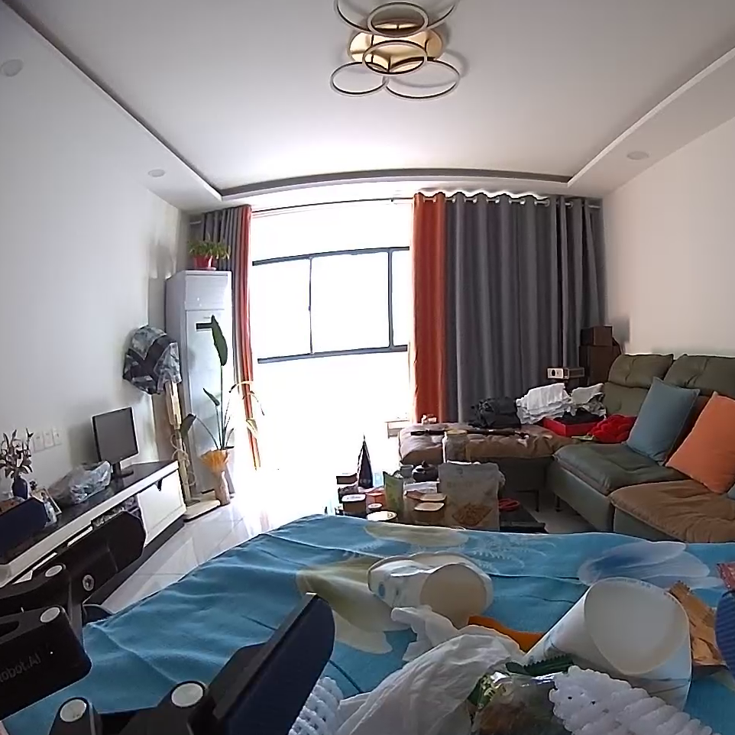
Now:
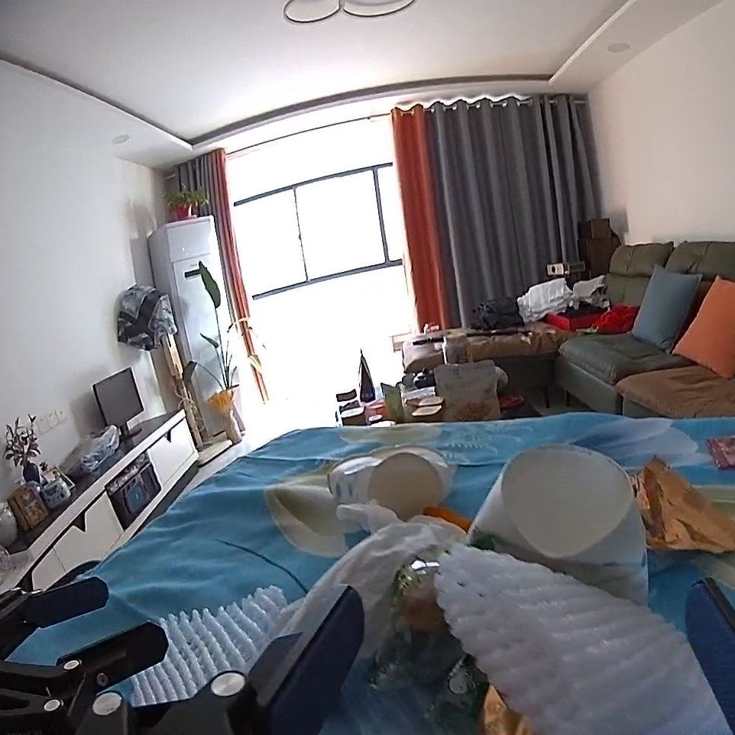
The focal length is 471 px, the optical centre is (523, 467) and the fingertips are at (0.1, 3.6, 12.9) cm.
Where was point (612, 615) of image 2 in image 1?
[682, 720]
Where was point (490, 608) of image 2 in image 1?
[611, 720]
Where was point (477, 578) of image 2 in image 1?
[600, 696]
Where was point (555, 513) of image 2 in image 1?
[628, 638]
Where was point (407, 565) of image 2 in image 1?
[489, 675]
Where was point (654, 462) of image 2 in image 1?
[677, 586]
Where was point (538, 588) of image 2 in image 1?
[638, 702]
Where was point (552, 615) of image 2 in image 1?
[652, 723]
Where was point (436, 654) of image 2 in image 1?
out of view
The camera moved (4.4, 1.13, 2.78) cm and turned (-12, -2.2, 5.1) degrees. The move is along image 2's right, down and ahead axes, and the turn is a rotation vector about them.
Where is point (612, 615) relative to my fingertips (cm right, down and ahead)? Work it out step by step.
Match in image 1: (682, 720)
Lens distortion: too large to triangulate
Depth by eye ~ 12.2 cm
Right of the camera ~ 2.4 cm
Down from the camera ~ 4.0 cm
Offset = (right, down, depth) - fingertips = (2.4, 4.0, 12.2) - (0.1, 3.6, 12.9) = (2.3, 0.4, -0.7) cm
Between the fingers? maybe
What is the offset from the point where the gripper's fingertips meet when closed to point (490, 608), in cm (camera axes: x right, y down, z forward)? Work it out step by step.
Match in image 1: (611, 720)
Lens distortion: too large to triangulate
Depth by eye ~ 11.3 cm
Right of the camera = (x - centre x) * depth / focal length = (490 - 523) * 11.3 / 471 = -0.8 cm
Down from the camera = (y - centre y) * depth / focal length = (608 - 467) * 11.3 / 471 = 3.4 cm
Offset = (right, down, depth) - fingertips = (-0.8, 3.4, 11.3) - (0.1, 3.6, 12.9) = (-0.9, -0.2, -1.6) cm
Between the fingers? yes
